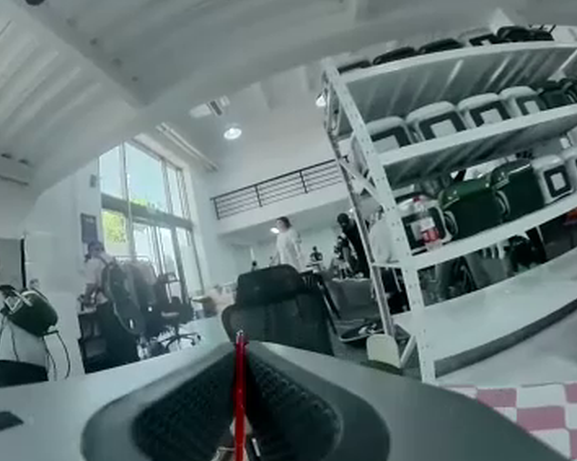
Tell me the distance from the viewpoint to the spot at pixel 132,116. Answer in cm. about 182.3 cm
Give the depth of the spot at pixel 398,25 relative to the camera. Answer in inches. about 63.8 in
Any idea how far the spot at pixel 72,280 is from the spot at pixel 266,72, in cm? about 326.6 cm
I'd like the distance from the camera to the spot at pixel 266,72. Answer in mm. about 1842 mm
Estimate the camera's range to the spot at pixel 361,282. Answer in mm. about 3544 mm
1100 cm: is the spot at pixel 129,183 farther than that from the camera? no
